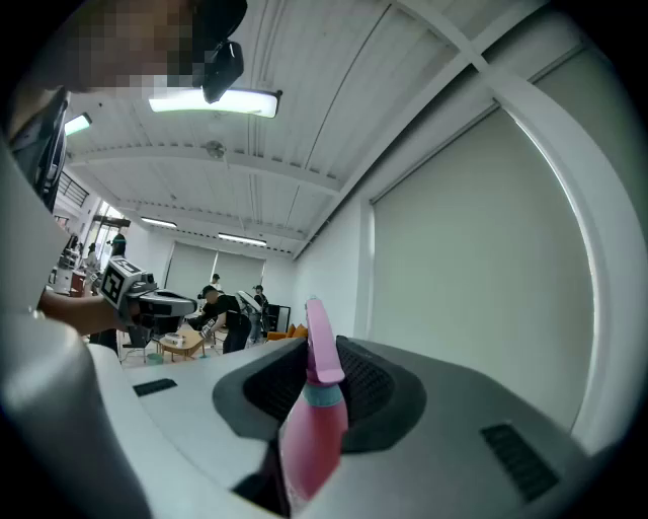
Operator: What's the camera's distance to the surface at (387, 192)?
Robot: 1.485 m from the camera.
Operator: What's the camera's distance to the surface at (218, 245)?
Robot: 3.760 m from the camera.
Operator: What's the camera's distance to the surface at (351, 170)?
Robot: 1.634 m from the camera.
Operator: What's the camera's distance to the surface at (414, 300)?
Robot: 1.003 m from the camera.
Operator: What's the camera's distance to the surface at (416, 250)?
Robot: 1.062 m from the camera.
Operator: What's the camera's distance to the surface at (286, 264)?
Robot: 4.473 m from the camera.
